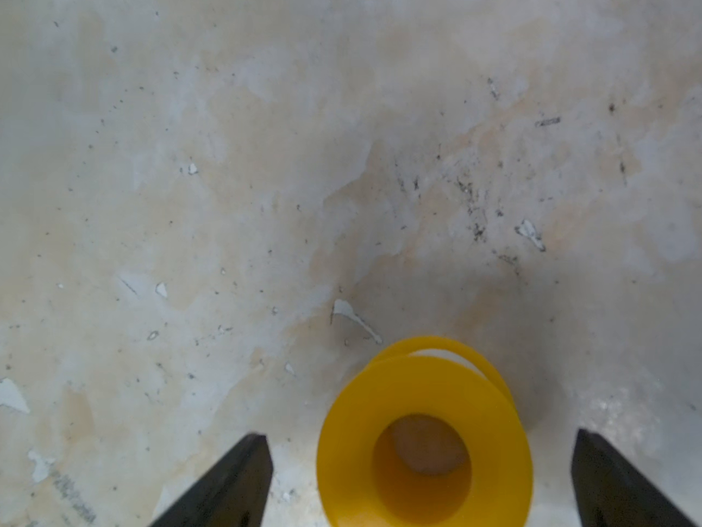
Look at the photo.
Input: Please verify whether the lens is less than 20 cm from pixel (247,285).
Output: yes
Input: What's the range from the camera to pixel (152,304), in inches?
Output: 6.0 in
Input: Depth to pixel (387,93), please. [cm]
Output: 12.4 cm
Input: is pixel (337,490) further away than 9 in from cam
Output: no
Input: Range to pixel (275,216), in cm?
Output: 13.7 cm
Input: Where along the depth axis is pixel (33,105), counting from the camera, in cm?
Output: 16.6 cm
